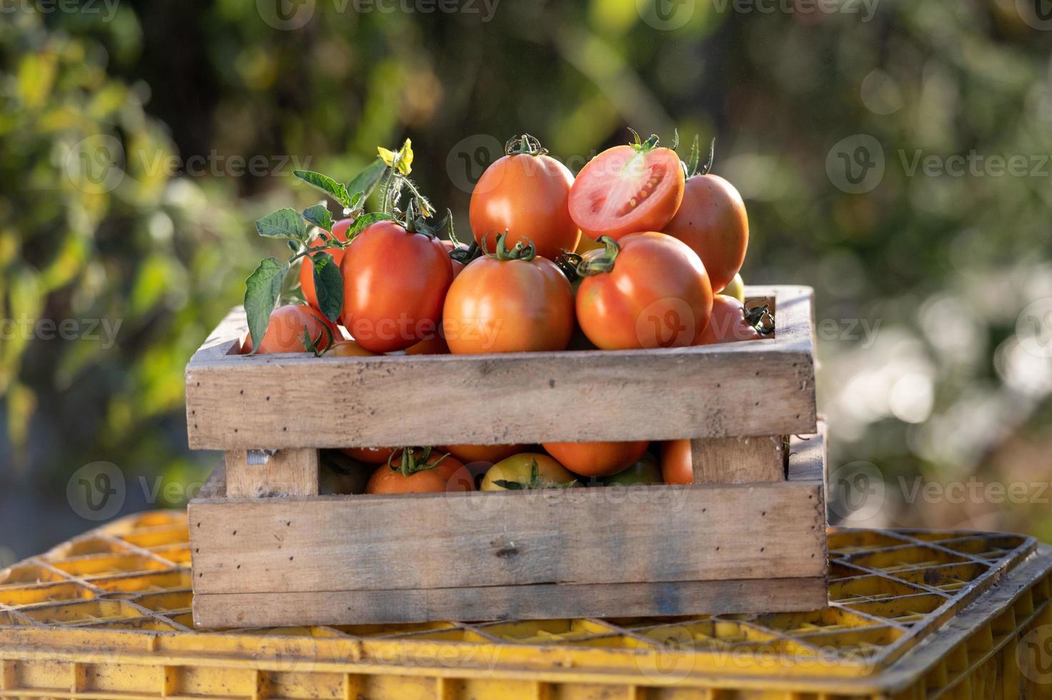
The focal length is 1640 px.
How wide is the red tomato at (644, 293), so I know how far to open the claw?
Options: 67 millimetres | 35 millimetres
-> 67 millimetres
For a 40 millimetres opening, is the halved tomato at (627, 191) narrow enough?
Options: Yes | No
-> No
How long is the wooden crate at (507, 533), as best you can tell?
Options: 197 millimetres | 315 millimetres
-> 315 millimetres
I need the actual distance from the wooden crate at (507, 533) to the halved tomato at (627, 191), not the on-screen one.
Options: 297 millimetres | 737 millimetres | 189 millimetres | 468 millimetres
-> 189 millimetres
